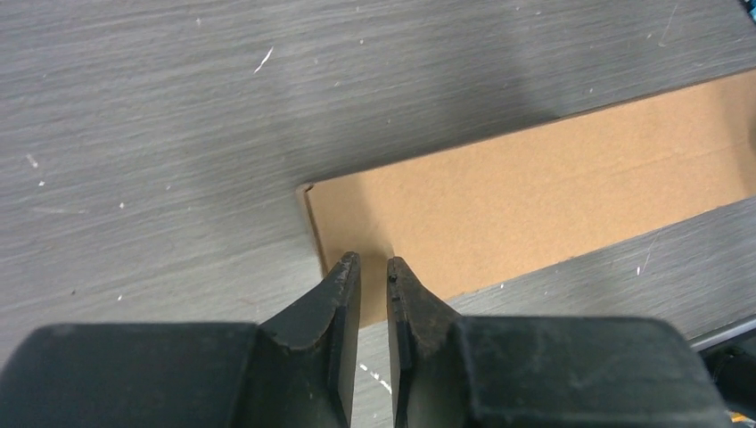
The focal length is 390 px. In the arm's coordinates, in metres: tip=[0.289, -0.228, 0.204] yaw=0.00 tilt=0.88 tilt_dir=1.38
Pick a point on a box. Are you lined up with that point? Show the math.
Box: pixel (489, 209)
Where the gripper would land if lowered vertically: (369, 261)
Error right in the image: about 0.051 m
Error up in the image: about 0.021 m
Image right, in the arm's axes = (cos(yaw), sin(yaw)) = (cos(0.00), sin(0.00)) = (1.000, 0.000)
Image up, in the arm's axes = (-sin(yaw), cos(yaw)) = (0.000, 1.000)
Move = error right * image right + error up * image up = 0.051 * (1.000, 0.000) + 0.021 * (0.000, 1.000) = (0.051, 0.021) m
Target = tip + move = (0.289, -0.228) + (0.051, 0.021) = (0.340, -0.207) m
Distance to move = sqrt(0.051^2 + 0.021^2) = 0.055 m
Lined up (within 0.02 m)? 0.055 >= 0.02, so no
